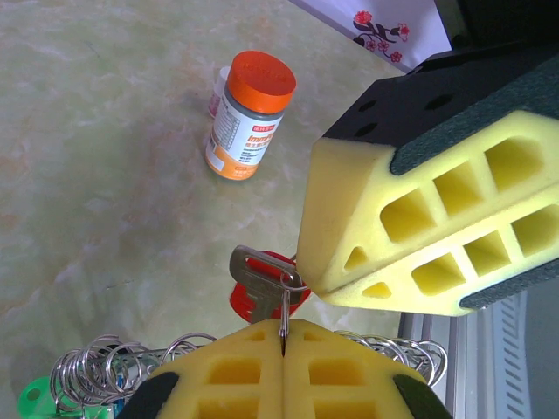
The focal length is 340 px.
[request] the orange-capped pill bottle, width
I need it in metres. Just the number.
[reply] 0.049
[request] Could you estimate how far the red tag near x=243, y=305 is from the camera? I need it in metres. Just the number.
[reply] 0.118
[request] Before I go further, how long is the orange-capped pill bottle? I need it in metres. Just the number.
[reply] 0.113
